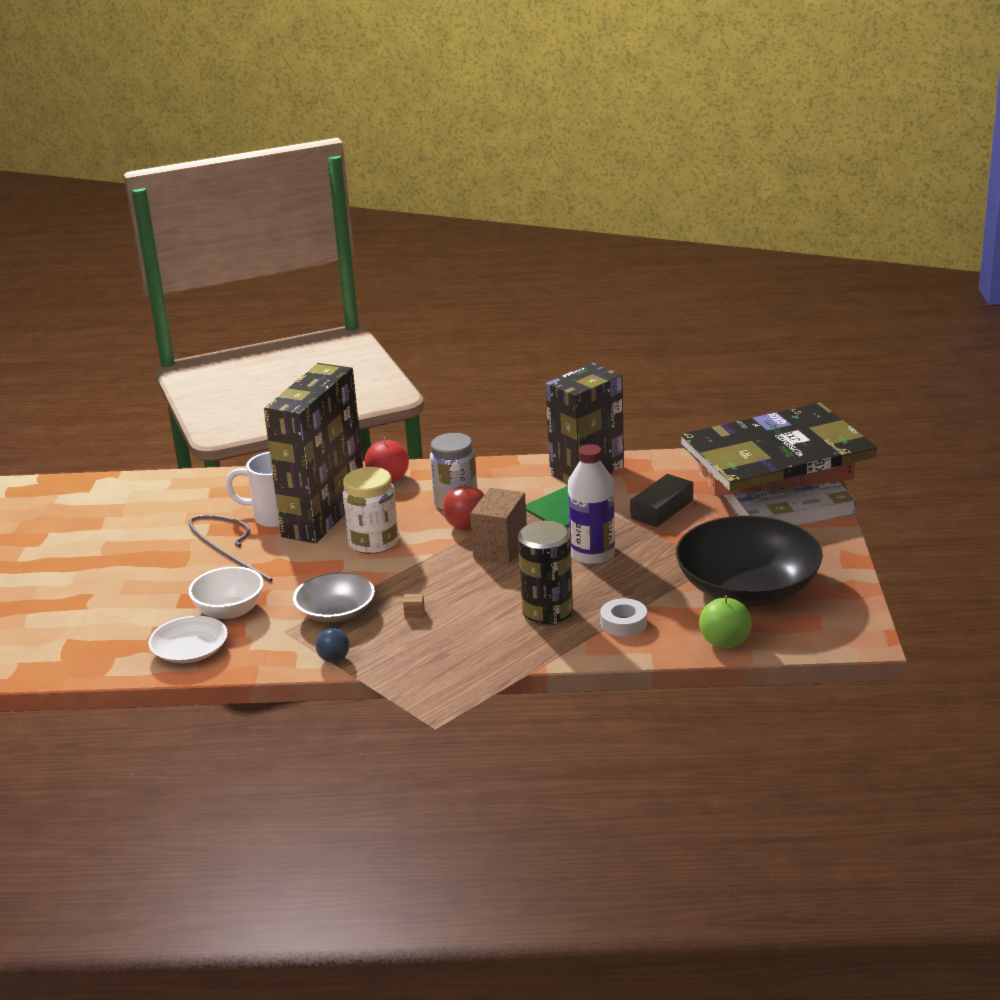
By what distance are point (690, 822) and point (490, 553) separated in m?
0.708

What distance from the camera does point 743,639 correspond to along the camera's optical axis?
2050 millimetres

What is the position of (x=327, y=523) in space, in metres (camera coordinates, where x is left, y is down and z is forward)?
(0.245, 0.033, 2.365)

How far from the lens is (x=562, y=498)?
7.911ft

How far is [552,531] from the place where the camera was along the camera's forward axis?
2.099 m

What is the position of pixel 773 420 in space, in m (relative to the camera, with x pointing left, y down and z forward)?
(-0.401, -0.116, 2.435)

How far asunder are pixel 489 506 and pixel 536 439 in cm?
166.5

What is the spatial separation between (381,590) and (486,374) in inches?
81.49

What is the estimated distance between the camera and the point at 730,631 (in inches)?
80.09

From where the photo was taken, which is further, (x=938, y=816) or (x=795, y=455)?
(x=938, y=816)

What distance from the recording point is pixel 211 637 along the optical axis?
2142 millimetres

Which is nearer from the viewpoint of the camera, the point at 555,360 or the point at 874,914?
the point at 874,914

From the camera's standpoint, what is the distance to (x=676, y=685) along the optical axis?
204.7 cm

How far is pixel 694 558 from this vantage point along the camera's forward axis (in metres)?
2.211

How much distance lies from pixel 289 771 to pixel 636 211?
8.645 feet

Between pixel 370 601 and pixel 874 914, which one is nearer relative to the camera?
pixel 370 601

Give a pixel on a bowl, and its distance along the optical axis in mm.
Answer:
(749, 558), 2233 mm

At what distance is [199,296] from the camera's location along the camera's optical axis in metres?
4.813
